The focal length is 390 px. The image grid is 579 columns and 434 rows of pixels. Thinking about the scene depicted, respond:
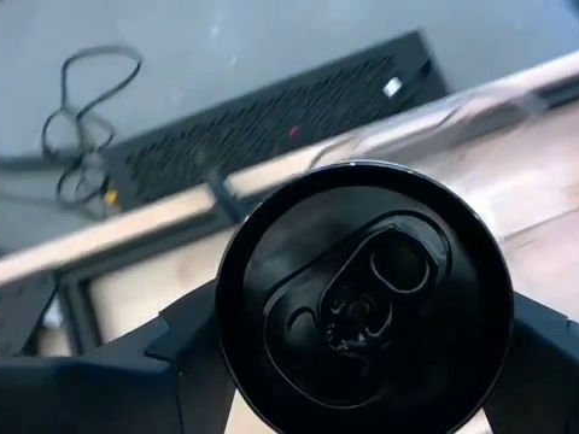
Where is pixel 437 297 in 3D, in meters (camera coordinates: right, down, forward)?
(0.029, 0.016, 0.075)

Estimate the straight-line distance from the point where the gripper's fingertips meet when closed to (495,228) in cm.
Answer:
28.6

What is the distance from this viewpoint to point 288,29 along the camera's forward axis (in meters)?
1.324

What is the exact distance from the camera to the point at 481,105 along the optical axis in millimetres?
345

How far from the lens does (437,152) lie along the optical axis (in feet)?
1.165

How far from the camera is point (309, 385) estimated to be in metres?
0.077

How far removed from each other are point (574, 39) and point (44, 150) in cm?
177.2

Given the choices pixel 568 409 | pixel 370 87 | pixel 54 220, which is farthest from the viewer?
pixel 54 220

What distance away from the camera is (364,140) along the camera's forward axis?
1.145 ft

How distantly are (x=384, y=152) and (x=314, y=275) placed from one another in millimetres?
289

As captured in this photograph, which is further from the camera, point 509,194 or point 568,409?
point 509,194

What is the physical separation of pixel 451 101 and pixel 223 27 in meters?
1.189

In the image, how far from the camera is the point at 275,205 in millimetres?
79

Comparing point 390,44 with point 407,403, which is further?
point 390,44

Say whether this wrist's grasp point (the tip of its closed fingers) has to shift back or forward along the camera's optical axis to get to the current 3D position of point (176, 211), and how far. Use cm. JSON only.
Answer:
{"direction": "forward", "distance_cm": 24.3}

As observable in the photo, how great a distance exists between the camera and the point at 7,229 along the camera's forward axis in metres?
1.261

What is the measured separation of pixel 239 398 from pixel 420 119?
0.292 metres

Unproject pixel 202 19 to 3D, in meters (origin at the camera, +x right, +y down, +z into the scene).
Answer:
(-0.300, -0.679, 1.365)

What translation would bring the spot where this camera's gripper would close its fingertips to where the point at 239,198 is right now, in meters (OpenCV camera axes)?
(-0.060, -0.036, 0.236)

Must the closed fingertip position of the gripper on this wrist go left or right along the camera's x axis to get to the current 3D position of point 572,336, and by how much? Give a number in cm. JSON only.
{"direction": "right", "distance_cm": 3.2}

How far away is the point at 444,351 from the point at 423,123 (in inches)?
12.15

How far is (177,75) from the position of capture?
1.327 meters

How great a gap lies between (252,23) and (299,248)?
1.433 meters

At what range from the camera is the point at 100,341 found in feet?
1.121

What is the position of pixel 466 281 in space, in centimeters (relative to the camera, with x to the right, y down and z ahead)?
(3.5, 1.3, 7.5)

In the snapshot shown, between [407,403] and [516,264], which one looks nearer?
[407,403]

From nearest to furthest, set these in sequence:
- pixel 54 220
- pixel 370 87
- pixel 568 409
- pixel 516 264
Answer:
1. pixel 568 409
2. pixel 516 264
3. pixel 370 87
4. pixel 54 220
